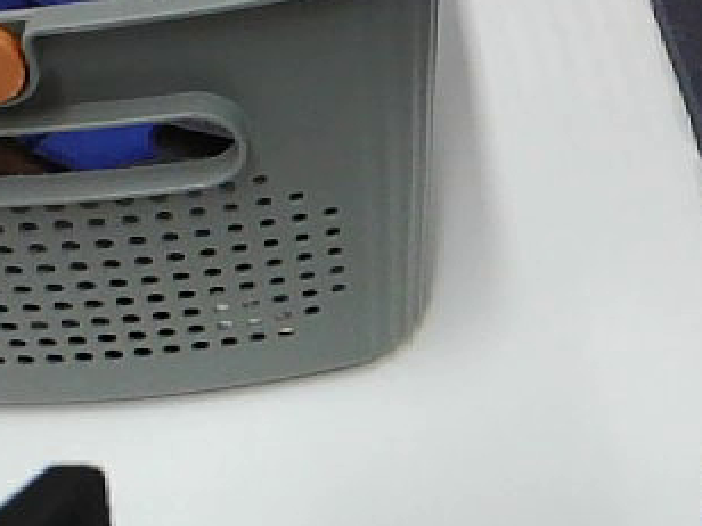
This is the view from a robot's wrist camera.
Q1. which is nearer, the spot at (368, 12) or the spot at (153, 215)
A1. the spot at (368, 12)

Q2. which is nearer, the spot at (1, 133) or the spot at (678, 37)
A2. the spot at (1, 133)

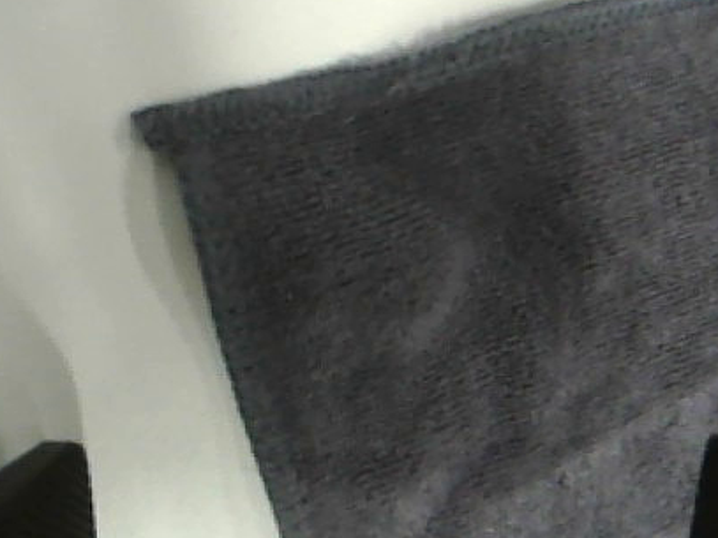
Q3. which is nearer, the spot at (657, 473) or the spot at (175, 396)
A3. the spot at (175, 396)

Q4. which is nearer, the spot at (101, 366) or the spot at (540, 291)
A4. the spot at (101, 366)

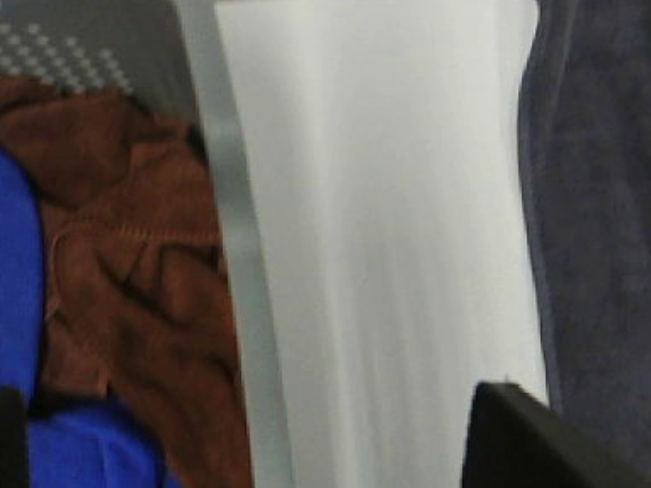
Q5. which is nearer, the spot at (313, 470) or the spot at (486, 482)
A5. the spot at (486, 482)

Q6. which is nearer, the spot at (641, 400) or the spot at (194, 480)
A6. the spot at (194, 480)

